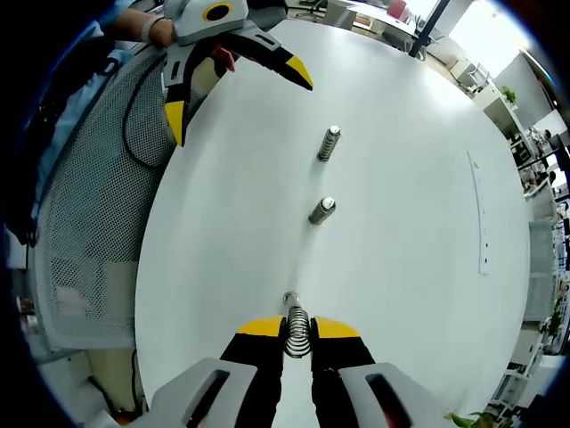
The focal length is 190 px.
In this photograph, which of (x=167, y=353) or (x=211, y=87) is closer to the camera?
(x=167, y=353)

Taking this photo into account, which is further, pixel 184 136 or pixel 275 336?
pixel 184 136

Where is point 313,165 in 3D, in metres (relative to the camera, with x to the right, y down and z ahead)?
(0.025, -0.080, 0.232)

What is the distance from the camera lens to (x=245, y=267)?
20.2cm

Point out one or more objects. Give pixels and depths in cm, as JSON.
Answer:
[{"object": "held spring", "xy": [297, 330], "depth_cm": 9.5}]

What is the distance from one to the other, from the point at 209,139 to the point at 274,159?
0.101 m

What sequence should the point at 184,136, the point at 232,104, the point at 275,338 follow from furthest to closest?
the point at 232,104 > the point at 184,136 > the point at 275,338

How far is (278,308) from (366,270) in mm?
113

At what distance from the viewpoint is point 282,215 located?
0.709ft

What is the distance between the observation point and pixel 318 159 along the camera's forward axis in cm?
23.4

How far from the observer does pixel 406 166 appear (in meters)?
0.248

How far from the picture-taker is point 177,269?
19.3 cm

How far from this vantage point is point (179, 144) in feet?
0.473

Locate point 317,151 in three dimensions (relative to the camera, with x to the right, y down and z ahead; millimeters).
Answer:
(32, -102, 236)

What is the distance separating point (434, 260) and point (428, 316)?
85mm

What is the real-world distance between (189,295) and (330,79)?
418mm

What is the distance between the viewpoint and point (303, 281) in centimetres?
20.5

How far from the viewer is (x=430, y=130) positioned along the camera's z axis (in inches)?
10.92
